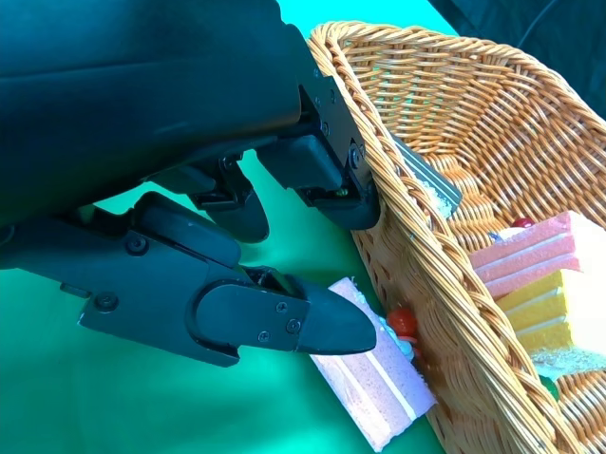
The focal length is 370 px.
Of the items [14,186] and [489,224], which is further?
[489,224]

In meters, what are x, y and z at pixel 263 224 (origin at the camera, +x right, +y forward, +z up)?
(-0.021, 0.202, 0.001)

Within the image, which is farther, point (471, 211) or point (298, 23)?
point (298, 23)

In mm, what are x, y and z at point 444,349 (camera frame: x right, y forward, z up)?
(60, 157, -53)

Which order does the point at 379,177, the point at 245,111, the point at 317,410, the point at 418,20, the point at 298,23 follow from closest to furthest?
the point at 245,111
the point at 379,177
the point at 317,410
the point at 298,23
the point at 418,20

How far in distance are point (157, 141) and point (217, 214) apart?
0.350 feet

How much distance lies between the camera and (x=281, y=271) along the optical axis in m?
0.209

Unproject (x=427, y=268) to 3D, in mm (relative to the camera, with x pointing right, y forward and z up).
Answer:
(43, 128, -14)

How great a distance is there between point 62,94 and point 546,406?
0.138m

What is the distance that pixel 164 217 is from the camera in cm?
9.7

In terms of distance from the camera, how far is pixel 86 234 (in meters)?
0.083

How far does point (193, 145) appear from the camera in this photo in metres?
0.075

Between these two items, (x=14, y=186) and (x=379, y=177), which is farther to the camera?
(x=379, y=177)

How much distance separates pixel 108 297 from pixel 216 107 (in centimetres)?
5.1

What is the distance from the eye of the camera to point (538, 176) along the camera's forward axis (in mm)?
269

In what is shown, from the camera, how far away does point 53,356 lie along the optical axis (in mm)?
154

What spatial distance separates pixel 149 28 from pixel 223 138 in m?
0.024

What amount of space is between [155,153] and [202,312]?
0.046 meters

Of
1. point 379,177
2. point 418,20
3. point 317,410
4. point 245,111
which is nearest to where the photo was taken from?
point 245,111

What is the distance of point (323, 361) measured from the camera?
16.3 centimetres

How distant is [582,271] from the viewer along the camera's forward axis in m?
0.157

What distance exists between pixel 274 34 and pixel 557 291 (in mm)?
150

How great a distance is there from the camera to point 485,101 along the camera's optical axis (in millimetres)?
285
